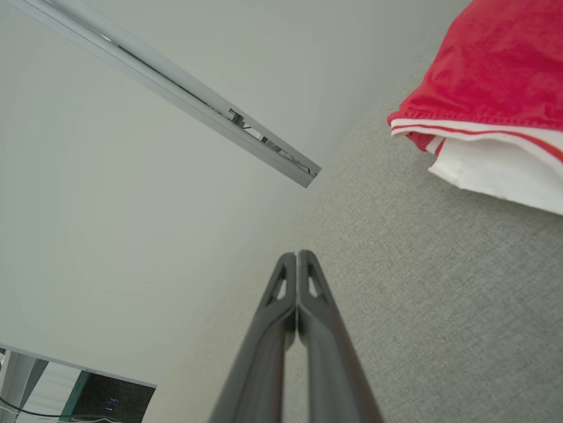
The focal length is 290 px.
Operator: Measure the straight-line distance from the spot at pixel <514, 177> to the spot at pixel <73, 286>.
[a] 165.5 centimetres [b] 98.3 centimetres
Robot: b
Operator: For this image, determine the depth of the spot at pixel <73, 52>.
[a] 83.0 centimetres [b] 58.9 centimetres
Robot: b
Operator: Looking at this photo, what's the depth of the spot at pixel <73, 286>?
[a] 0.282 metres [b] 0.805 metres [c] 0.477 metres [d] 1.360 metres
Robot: b
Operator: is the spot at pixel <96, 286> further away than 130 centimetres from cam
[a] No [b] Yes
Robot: a
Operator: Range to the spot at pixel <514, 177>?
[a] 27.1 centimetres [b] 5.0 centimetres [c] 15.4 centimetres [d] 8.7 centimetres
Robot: c
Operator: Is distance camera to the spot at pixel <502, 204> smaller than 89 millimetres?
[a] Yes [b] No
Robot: b
